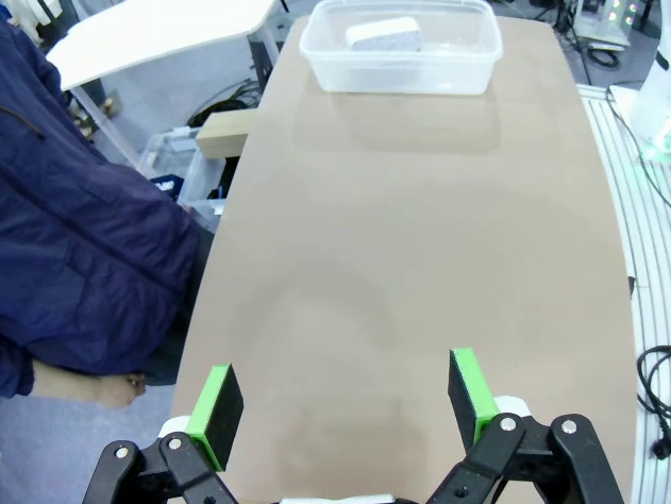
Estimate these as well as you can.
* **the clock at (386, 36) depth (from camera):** 60.8 cm
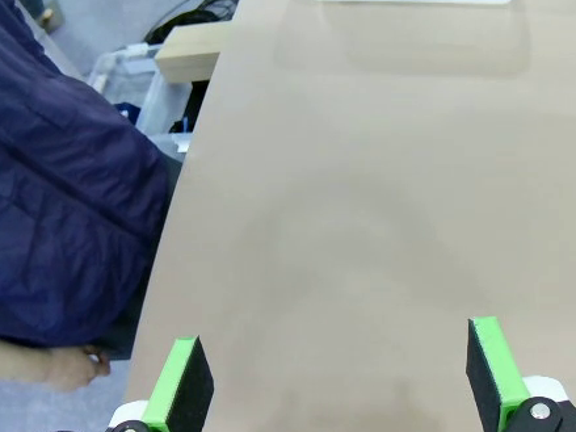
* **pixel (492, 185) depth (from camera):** 47.0 cm
